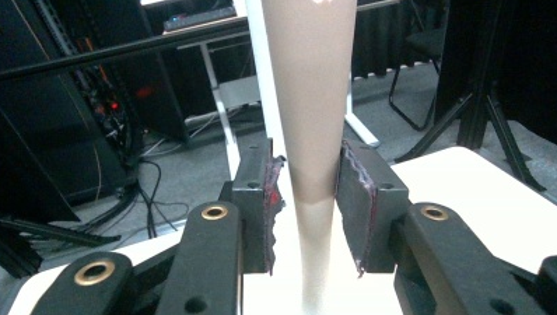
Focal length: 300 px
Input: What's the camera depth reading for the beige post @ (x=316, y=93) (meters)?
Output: I'd estimate 0.08 m.
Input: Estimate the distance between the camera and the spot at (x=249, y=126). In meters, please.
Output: The depth is 1.90 m.
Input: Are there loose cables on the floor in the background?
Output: Yes, dark cables
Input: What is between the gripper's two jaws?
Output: A smooth beige cylindrical object
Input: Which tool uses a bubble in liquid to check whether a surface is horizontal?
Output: A spirit level
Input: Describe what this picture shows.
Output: A dark two-jawed gripper is positioned around a tall, pale cylinder above a white surface, with cables, stands and furniture on a grey floor behind it.
